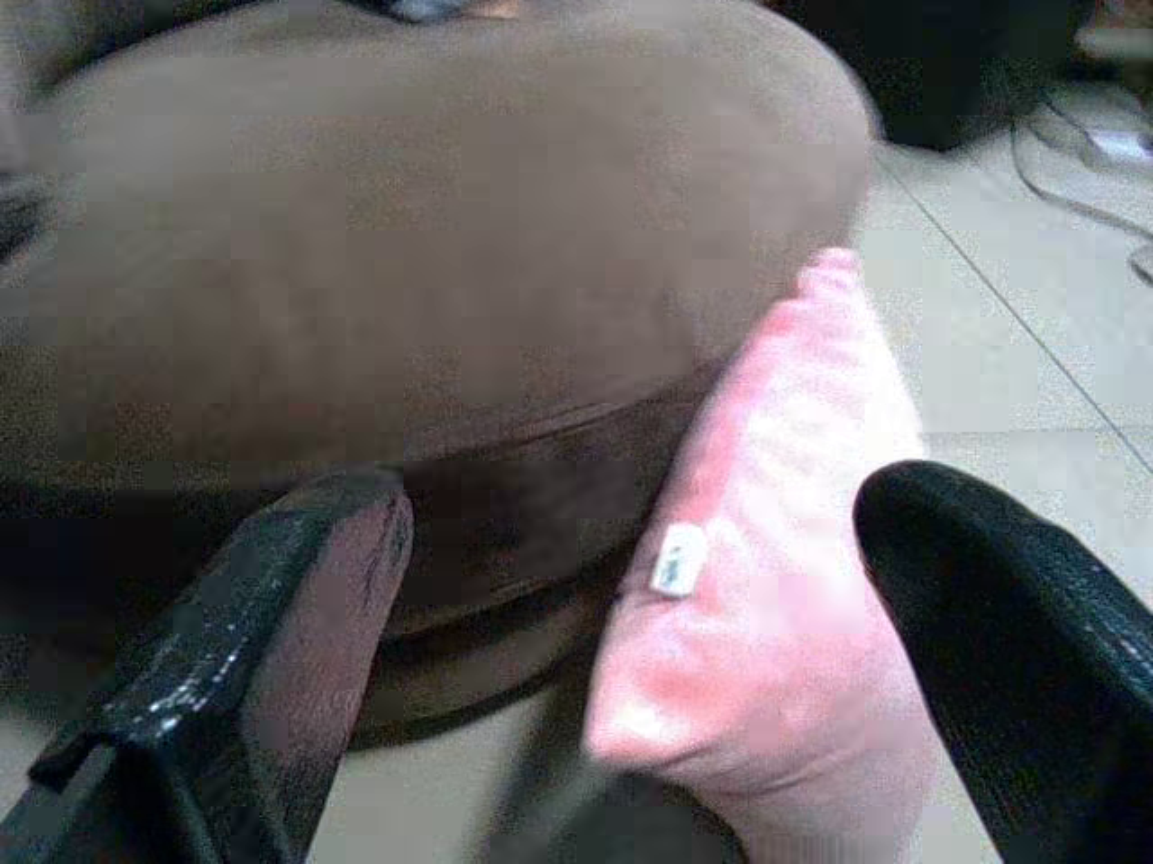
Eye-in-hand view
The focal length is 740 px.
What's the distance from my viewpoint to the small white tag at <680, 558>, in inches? It's 13.1 in away.
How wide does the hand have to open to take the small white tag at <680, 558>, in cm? 2.0 cm
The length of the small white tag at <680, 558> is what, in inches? Somewhere around 1.4 in.
